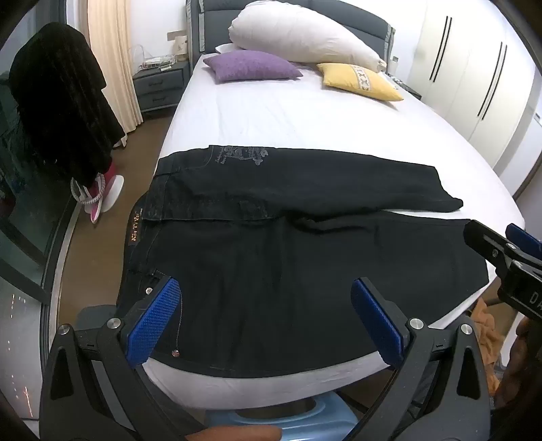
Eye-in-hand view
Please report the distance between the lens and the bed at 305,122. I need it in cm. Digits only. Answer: 61.2
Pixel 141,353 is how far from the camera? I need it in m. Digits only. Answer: 0.067
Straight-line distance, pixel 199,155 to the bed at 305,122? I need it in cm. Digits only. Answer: 37.9
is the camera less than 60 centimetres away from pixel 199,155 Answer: yes
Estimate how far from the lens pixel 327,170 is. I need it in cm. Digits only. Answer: 43.4
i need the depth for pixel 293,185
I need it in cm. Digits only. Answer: 39.1
